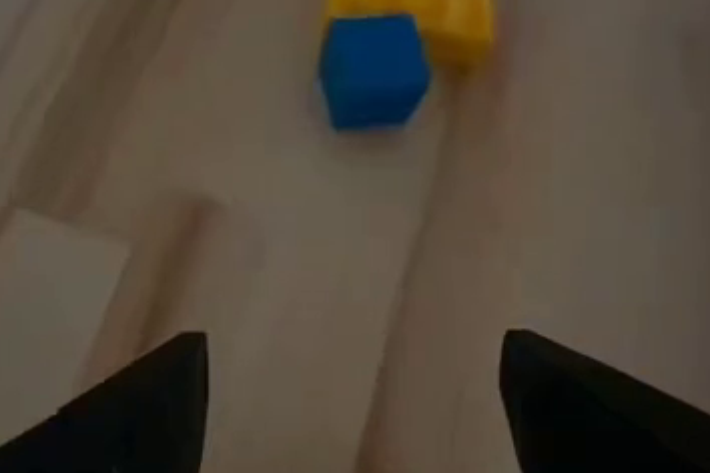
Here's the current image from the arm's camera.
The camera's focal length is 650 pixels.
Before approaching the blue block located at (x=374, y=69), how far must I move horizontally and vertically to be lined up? The move is 1 cm right and 4 cm up.
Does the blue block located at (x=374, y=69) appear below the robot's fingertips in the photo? No.
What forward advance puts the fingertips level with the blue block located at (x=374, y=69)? Estimated 13 cm.
